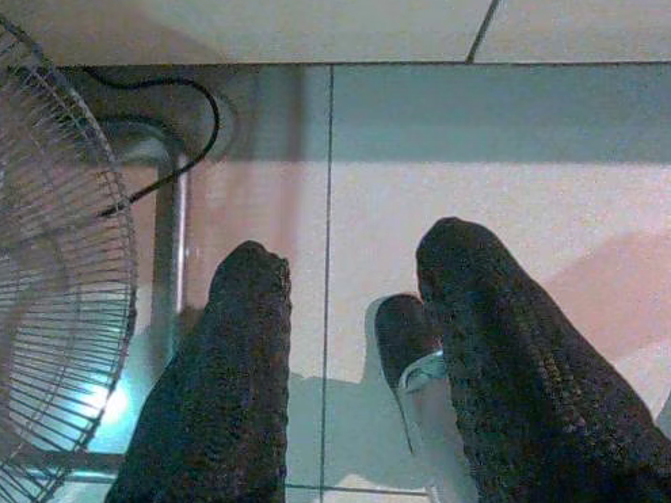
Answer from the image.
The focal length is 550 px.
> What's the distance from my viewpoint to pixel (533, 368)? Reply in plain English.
In camera coordinates, pixel (533, 368) has a depth of 2.6 inches.
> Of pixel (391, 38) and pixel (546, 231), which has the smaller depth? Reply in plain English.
Of pixel (391, 38) and pixel (546, 231), the lower depth value goes to pixel (391, 38).
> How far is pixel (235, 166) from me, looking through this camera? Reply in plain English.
The range from the camera to pixel (235, 166) is 25.9 inches.
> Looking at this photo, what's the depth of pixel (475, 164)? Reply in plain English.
The camera's distance to pixel (475, 164) comes out to 25.1 inches.
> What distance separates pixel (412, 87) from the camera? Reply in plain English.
From the viewpoint of this photo, pixel (412, 87) is 25.4 inches away.
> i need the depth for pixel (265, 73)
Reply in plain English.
The camera's distance to pixel (265, 73) comes out to 25.9 inches.
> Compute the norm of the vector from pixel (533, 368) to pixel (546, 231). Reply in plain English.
The distance from pixel (533, 368) to pixel (546, 231) is 23.9 inches.
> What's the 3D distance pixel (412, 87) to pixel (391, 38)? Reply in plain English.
distance from pixel (412, 87) to pixel (391, 38) is roughly 5.2 inches
